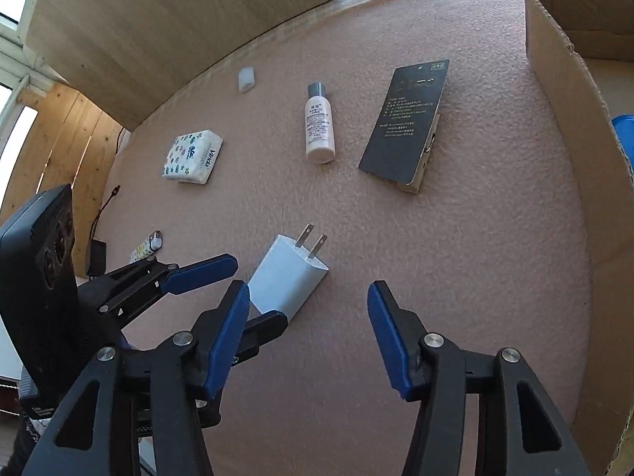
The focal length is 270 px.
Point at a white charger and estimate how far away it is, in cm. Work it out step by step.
Pixel: (289, 271)
Edges: (266, 253), (313, 289)
Size in the image = sqrt((313 - 266)**2 + (289 - 253)**2) = 59 px
Physical size ~ 3.7 cm
Distance from the camera = focal length * physical size / size in the image = 270 * 3.7 / 59 = 16.9 cm
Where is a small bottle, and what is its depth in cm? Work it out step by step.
Pixel: (319, 117)
Edges: (305, 124), (332, 122)
Size in the image = sqrt((332 - 305)**2 + (124 - 122)**2) = 27 px
Physical size ~ 2.0 cm
Distance from the camera = focal length * physical size / size in the image = 270 * 2.0 / 27 = 20.0 cm
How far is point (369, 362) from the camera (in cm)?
13.8
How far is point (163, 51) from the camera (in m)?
0.348
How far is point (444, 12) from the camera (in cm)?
17.3
